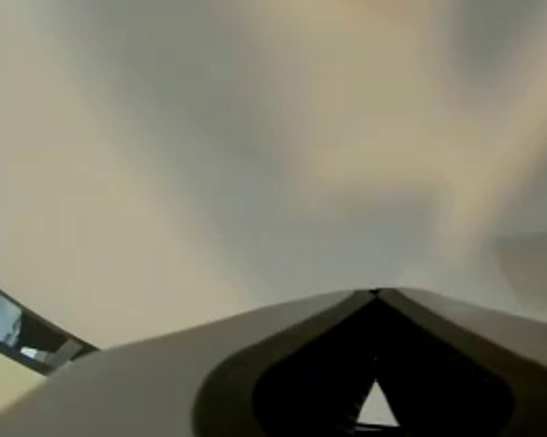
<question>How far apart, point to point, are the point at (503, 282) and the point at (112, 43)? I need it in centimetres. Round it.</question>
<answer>about 32 cm</answer>
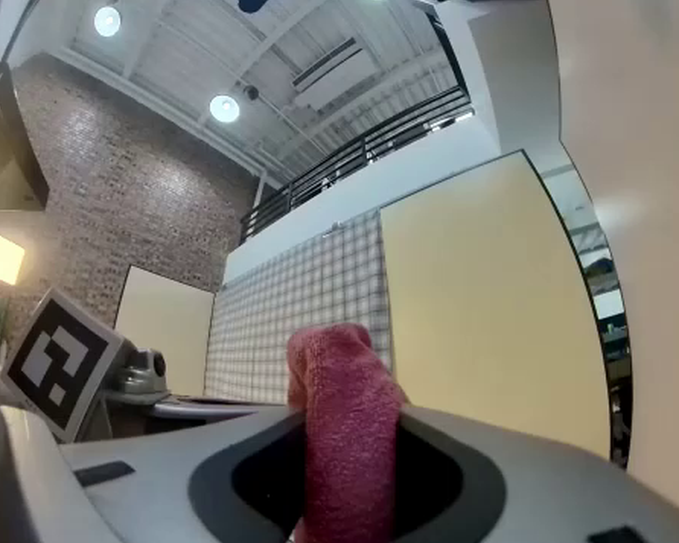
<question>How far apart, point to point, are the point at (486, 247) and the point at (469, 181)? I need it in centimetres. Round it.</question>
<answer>about 29 cm</answer>
